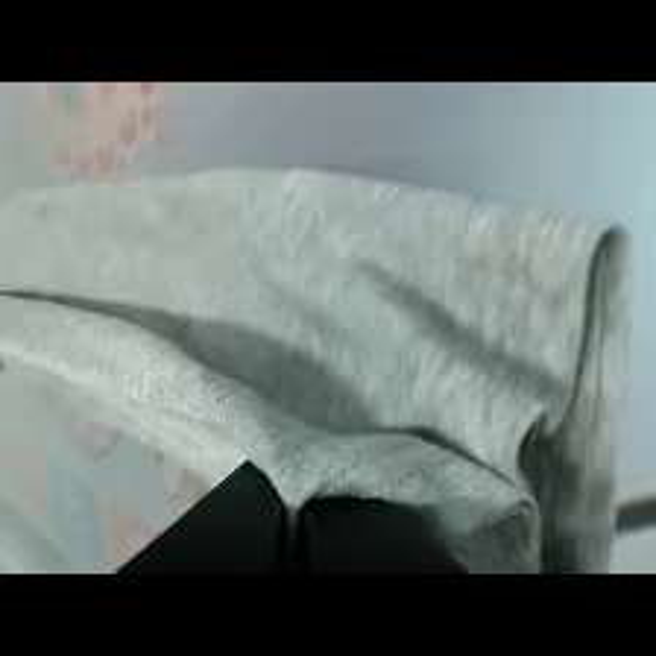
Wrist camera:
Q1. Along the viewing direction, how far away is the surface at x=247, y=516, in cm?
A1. approximately 14.2 cm

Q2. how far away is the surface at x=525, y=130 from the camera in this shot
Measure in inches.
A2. approximately 7.5 in

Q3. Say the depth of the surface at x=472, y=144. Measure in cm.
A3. approximately 20.4 cm

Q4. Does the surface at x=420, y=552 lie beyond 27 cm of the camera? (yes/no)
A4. no

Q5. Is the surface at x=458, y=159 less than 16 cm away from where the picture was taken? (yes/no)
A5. no

